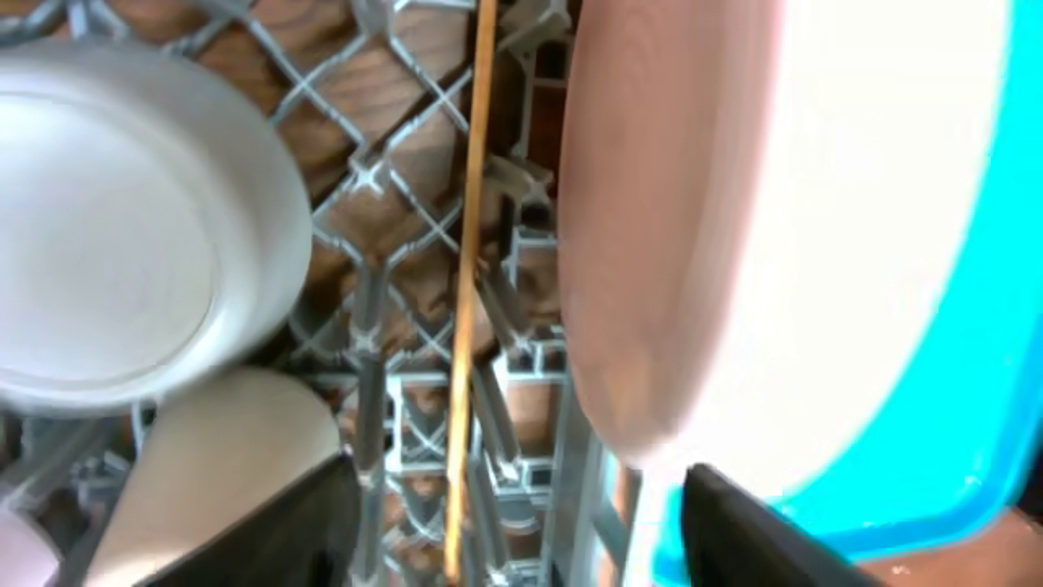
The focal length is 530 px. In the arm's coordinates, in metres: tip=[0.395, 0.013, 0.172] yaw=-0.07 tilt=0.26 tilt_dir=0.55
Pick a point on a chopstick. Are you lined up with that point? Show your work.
Chopstick: pixel (468, 279)
Where the gripper would land: (445, 262)
Offset right in the picture ≈ 0.008 m
Offset up in the picture ≈ -0.004 m
Picture right, in the arm's axes = (cos(yaw), sin(yaw)) = (cos(-0.07), sin(-0.07)) = (0.998, -0.070)
Picture up, in the arm's axes = (-sin(yaw), cos(yaw)) = (0.070, 0.998)
Move = offset right · picture right + offset up · picture up = 0.008 · (0.998, -0.070) + (-0.004) · (0.070, 0.998) = (0.008, -0.005) m
Goal = tip + move = (0.395, 0.013) + (0.008, -0.005) = (0.403, 0.008) m
Length of the move = √(0.008² + (-0.005)²) = 0.009 m
Lined up (within 0.02 m)? 0.009 < 0.02, so yes
